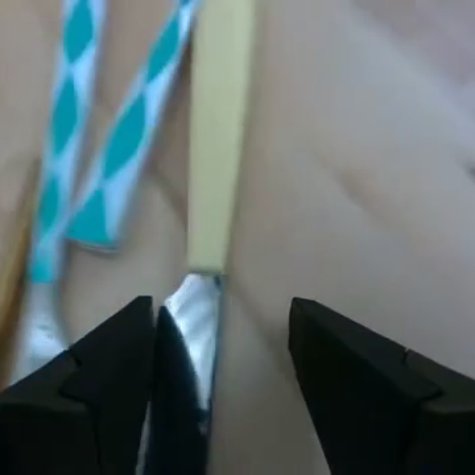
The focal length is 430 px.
Does moving the yellow handle located at (222, 67) a short way to the right in the image take it farther from the teal-and-white striped handle located at (61, 173)? Format: JSON
Answer: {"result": "yes"}
Copying the photo's arrangement of the yellow handle located at (222, 67) and the teal-and-white striped handle located at (61, 173) onto a shelf, which side would the yellow handle located at (222, 67) occupy, right or left? Format: JSON
Answer: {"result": "right"}
